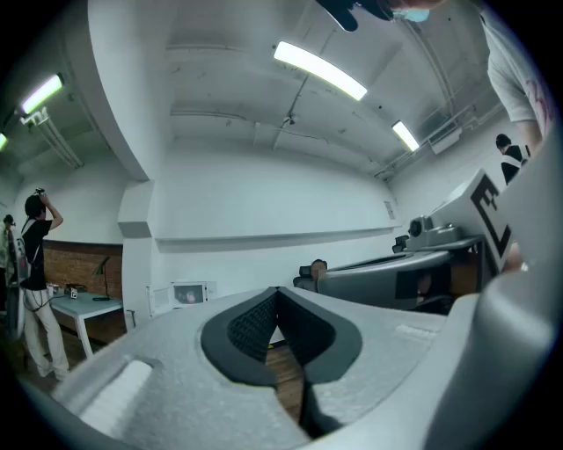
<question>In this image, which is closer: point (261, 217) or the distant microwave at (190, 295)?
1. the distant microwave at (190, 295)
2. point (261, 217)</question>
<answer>1. the distant microwave at (190, 295)</answer>
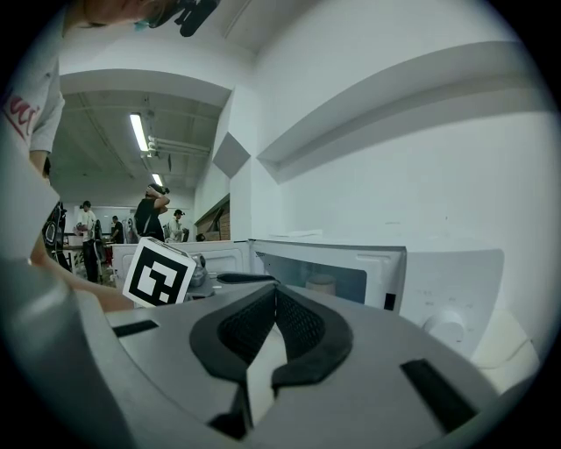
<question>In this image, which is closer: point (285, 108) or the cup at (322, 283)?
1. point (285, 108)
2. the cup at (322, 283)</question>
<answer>2. the cup at (322, 283)</answer>
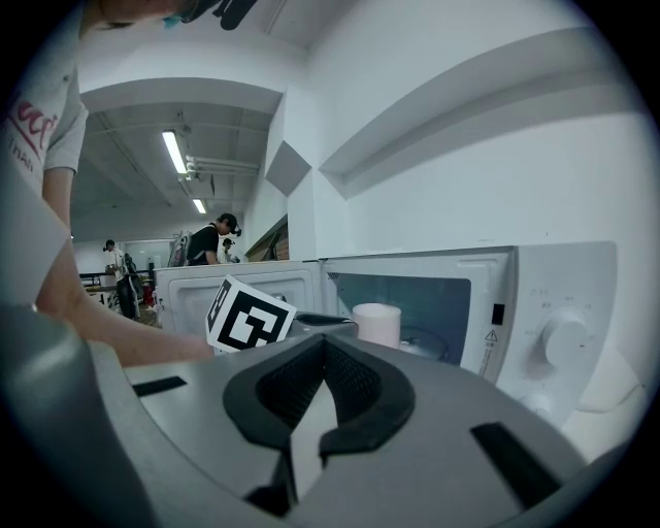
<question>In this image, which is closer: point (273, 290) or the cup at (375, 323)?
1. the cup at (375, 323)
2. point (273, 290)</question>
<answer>1. the cup at (375, 323)</answer>
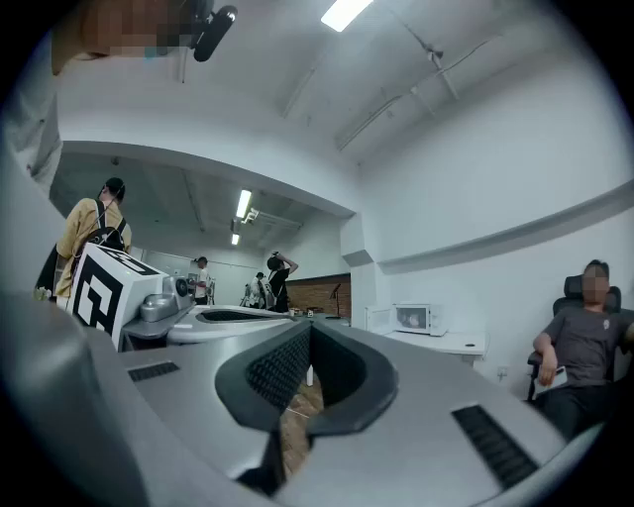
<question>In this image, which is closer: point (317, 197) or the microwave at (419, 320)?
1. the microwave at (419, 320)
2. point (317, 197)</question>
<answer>1. the microwave at (419, 320)</answer>
